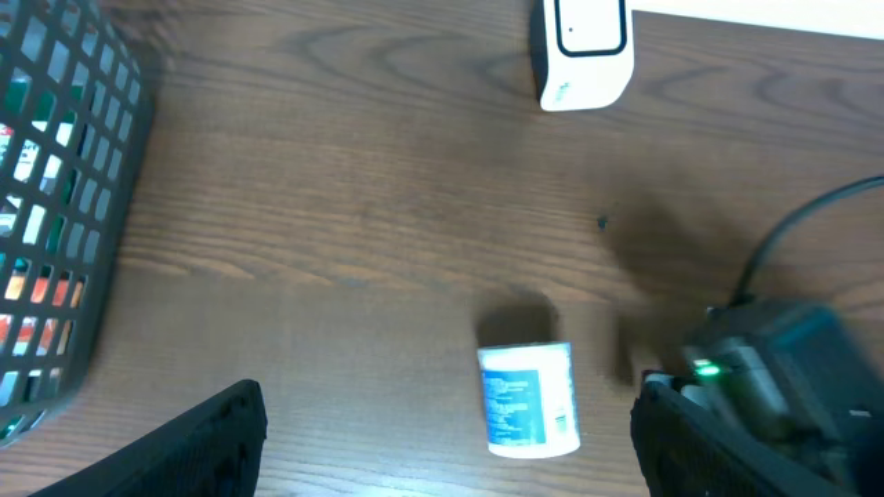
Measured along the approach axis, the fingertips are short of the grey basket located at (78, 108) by 27.7 cm.
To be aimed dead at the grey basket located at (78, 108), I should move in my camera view up.
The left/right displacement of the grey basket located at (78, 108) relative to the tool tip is 27.8 cm left.
